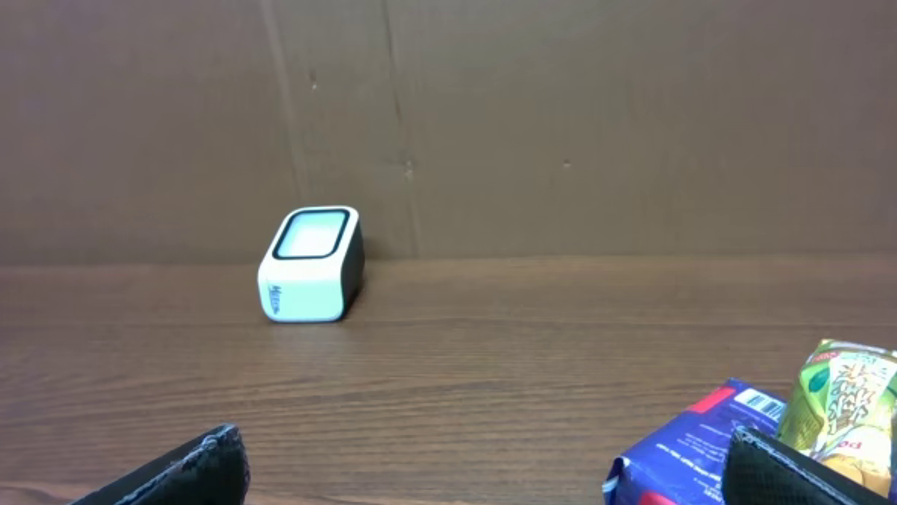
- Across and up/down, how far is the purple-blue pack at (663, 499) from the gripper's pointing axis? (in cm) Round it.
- You'd move 9 centimetres right and 12 centimetres down.
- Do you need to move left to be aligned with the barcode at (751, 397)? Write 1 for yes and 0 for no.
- 0
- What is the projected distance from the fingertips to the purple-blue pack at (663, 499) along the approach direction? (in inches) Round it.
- Roughly 4 inches.
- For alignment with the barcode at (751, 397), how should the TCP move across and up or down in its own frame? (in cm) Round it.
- It's 16 centimetres right and 12 centimetres down in the gripper's frame.
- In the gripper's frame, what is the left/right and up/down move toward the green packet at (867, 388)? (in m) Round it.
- Move 0.17 metres right and 0.06 metres down.
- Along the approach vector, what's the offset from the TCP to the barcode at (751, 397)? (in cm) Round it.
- Roughly 16 centimetres.
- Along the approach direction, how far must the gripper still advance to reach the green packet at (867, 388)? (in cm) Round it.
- It's 10 centimetres.
